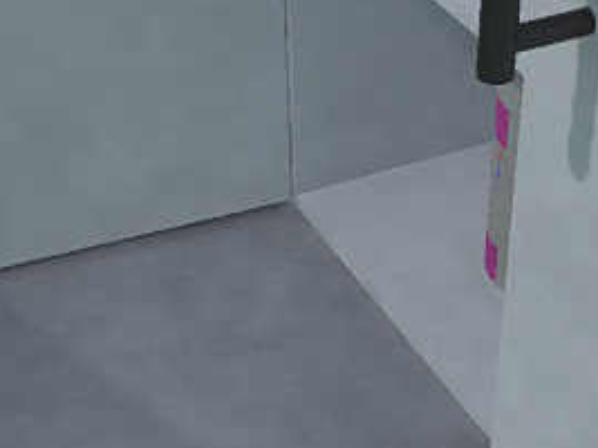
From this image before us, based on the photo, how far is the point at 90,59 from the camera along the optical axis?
24.33 inches

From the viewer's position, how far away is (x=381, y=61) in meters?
0.674

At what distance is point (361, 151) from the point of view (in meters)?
0.698

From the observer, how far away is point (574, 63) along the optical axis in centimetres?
40.4
